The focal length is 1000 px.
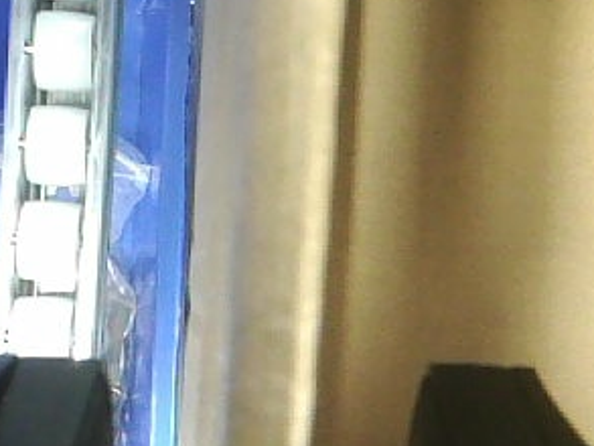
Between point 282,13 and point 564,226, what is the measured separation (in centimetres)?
26.8

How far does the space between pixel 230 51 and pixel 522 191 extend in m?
0.262

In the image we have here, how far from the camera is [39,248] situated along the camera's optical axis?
38.3 centimetres

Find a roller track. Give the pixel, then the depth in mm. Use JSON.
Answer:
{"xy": [55, 80], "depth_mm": 387}

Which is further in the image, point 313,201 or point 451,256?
point 451,256

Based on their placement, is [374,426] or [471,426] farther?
[374,426]

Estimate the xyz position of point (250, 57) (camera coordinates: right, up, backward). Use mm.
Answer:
(-4, 15, -92)

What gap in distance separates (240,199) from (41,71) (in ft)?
1.022

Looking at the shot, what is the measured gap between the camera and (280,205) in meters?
0.092

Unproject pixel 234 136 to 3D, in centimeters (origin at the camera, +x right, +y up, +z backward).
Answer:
(-0.6, 0.8, -9.3)

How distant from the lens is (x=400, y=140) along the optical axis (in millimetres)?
342

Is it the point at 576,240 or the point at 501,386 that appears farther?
the point at 576,240

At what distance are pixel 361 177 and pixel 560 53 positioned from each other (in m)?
0.079

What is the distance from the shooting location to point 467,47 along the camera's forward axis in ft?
1.128

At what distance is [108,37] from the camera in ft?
1.302

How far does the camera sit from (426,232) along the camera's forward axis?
1.118ft

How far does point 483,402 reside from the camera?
112 millimetres

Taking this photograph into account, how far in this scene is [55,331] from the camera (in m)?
0.384
